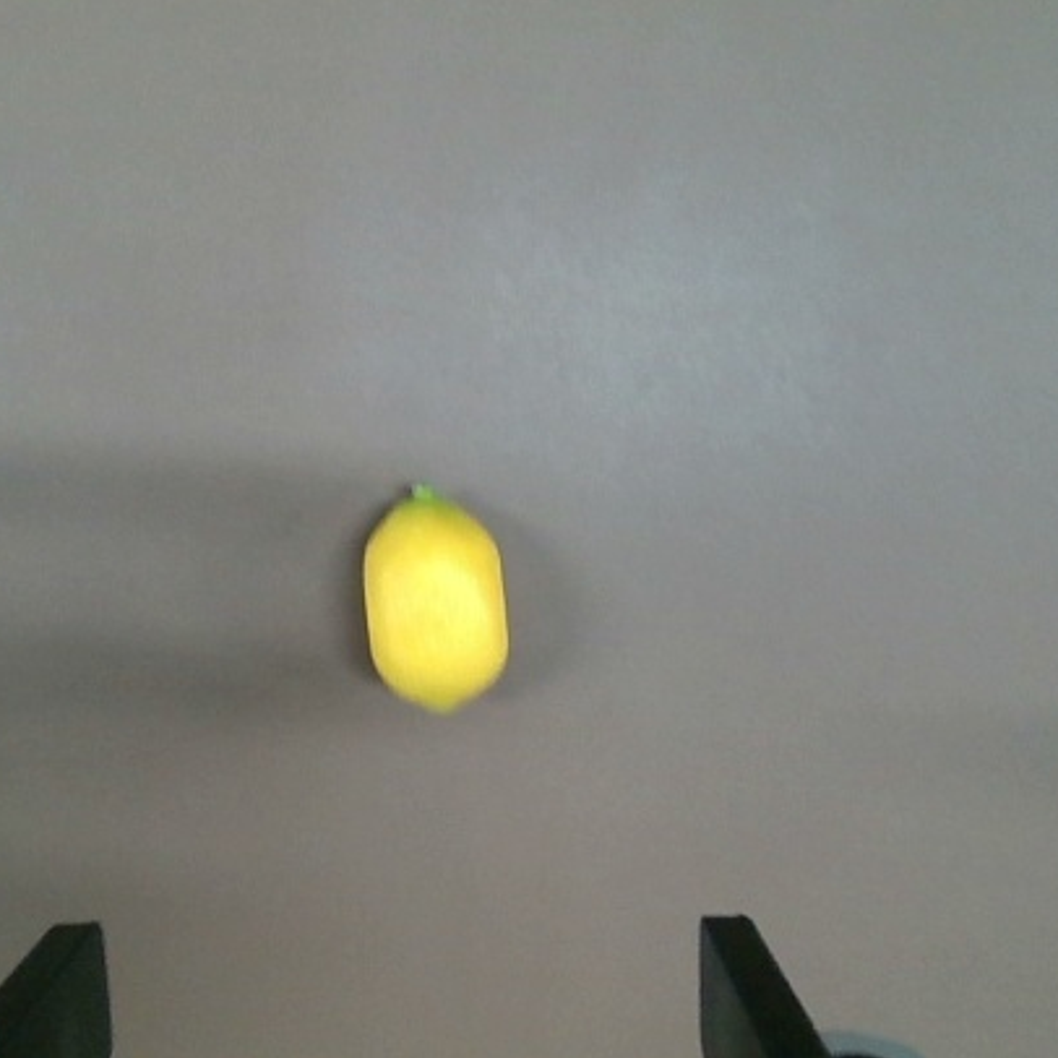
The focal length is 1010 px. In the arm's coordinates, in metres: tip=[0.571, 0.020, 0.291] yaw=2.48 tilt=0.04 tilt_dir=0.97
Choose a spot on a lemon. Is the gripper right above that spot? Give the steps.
Lemon: at (433, 592)
Where the gripper would land: (437, 629)
Error right in the image ≈ -0.001 m
Error up in the image ≈ 0.014 m
Image right, in the arm's axes = (cos(yaw), sin(yaw)) = (cos(2.48), sin(2.48)) = (-0.789, 0.614)
Image up, in the arm's axes = (-sin(yaw), cos(yaw)) = (-0.614, -0.789)
Move = error right × image right + error up × image up = -0.001 × (-0.789, 0.614) + 0.014 × (-0.614, -0.789) = (-0.008, -0.012) m
Target = tip + move = (0.571, 0.020) + (-0.008, -0.012) = (0.563, 0.008) m
Length of the move = √((-0.008)² + (-0.012)²) = 0.014 m
Lined up (within 0.02 m)? 0.014 < 0.02, so yes
